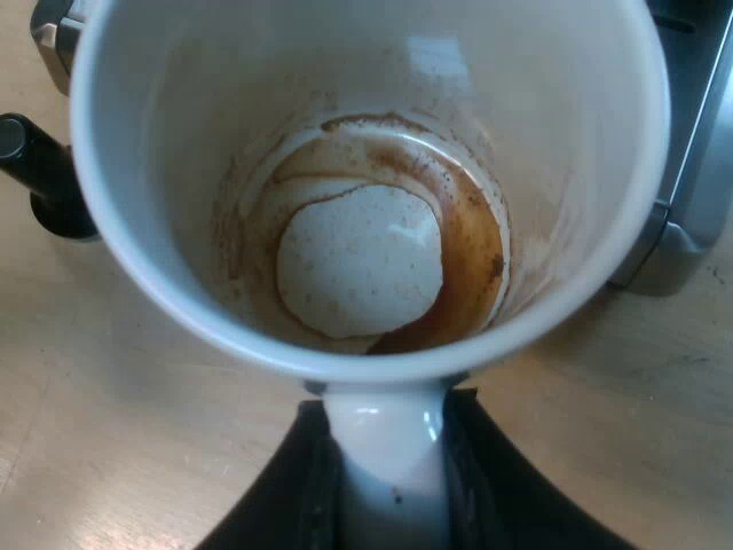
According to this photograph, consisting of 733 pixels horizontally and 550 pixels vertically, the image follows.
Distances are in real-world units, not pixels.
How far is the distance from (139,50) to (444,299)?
0.274 feet

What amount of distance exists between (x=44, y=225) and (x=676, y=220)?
11.55 inches

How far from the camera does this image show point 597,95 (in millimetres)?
112

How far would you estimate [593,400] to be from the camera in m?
0.313

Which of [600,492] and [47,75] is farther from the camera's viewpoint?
[47,75]

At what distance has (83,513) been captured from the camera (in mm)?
323

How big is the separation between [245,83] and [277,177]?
27mm

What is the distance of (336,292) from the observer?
16.3 cm

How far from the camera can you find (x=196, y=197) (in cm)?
13.3

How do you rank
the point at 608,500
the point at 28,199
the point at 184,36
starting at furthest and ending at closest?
the point at 28,199 → the point at 608,500 → the point at 184,36

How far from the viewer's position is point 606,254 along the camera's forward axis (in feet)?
0.301

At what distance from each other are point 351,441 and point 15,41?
0.389 meters

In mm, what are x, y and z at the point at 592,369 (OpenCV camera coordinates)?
(97, 37, 316)

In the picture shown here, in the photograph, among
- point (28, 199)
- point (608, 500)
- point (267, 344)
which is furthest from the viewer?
point (28, 199)

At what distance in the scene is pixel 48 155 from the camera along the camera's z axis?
1.016ft

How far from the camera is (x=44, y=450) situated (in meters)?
0.332

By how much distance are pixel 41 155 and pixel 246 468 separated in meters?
0.164

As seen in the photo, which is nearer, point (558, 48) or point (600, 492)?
point (558, 48)

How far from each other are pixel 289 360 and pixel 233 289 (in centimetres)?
6.6

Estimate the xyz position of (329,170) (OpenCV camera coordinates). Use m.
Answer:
(-0.011, -0.027, 0.162)

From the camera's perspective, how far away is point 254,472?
0.320m

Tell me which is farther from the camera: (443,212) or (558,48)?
(443,212)

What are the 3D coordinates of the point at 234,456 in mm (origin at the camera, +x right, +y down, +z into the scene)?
(-65, 77, 322)
